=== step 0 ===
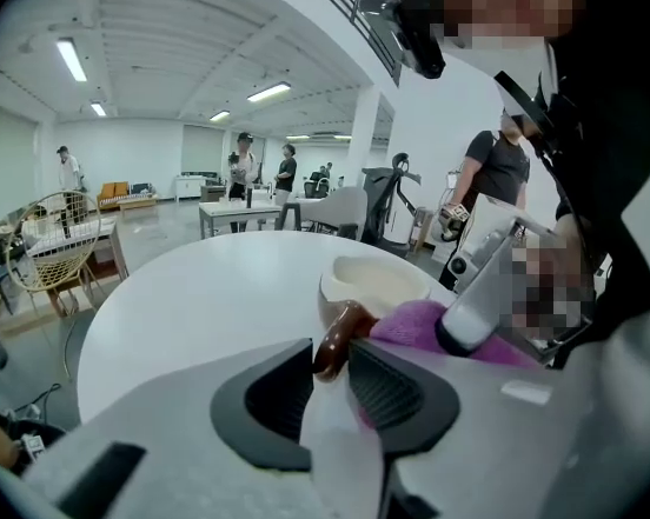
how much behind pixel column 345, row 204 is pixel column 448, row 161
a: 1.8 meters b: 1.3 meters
b: 1.3 meters
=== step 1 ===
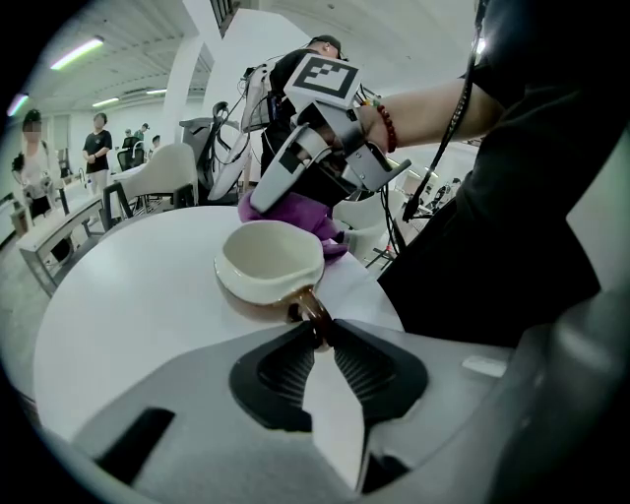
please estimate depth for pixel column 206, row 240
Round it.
0.2 meters
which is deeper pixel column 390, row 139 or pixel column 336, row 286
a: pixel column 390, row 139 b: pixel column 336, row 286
b: pixel column 336, row 286
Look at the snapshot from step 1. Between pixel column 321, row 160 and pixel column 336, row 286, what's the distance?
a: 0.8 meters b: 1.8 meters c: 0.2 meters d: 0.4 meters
c: 0.2 meters
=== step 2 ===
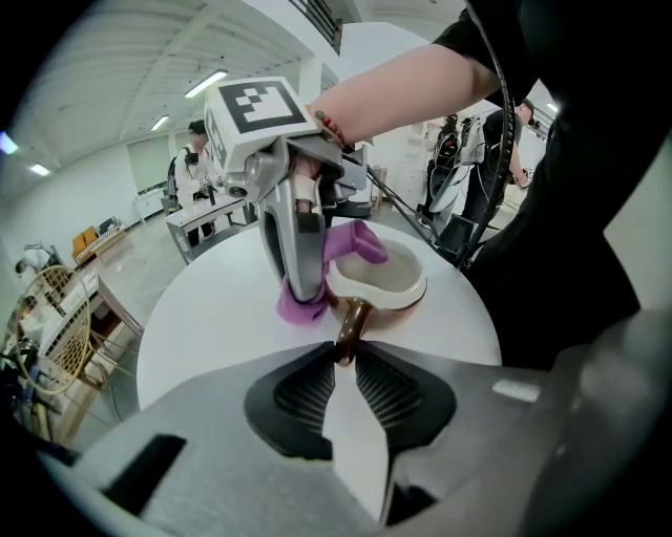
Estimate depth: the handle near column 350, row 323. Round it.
0.1 meters
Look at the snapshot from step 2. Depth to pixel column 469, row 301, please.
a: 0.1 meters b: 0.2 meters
b: 0.2 meters
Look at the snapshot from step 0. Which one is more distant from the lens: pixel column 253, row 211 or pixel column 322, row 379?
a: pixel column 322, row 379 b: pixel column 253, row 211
b: pixel column 253, row 211
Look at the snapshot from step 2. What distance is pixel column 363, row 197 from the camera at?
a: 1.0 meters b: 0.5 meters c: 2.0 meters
c: 2.0 meters
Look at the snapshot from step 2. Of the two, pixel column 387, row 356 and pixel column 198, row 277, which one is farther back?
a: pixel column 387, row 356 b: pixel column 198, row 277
b: pixel column 198, row 277
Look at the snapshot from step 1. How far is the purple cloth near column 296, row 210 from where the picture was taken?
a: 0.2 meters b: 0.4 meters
a: 0.2 meters
